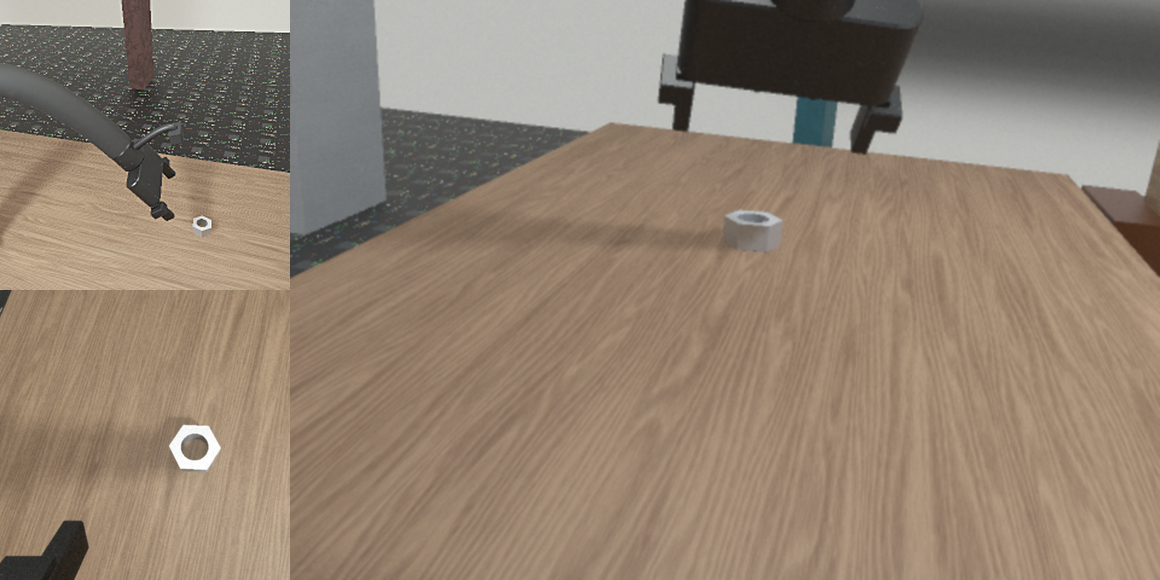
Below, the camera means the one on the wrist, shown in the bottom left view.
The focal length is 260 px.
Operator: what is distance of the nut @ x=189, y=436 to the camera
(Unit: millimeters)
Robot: Approximately 229 mm.
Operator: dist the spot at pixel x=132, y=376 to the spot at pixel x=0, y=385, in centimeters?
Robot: Roughly 14.3 cm.
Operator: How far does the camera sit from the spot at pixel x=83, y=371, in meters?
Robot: 0.288 m.
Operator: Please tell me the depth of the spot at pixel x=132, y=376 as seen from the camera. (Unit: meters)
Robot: The spot at pixel x=132, y=376 sits about 0.275 m away.
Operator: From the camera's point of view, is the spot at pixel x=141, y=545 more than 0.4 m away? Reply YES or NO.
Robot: NO.
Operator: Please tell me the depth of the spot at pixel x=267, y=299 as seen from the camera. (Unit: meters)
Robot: Around 0.265 m.
